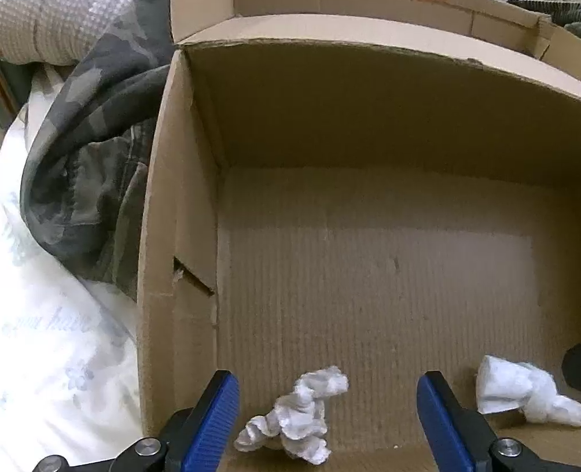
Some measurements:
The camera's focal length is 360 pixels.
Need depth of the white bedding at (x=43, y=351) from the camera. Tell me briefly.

It's roughly 7.2 inches from the lens.

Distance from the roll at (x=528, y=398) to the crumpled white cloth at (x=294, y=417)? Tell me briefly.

Somewhere around 5.5 inches.

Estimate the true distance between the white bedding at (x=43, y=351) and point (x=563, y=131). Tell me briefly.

Looks like 13.7 inches.

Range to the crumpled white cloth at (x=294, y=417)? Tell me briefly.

Approximately 5.5 inches.

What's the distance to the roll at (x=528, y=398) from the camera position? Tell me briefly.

It's 6.2 inches away.

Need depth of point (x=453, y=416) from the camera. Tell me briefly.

About 3.0 inches from the camera.

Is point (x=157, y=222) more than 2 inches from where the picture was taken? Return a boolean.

true

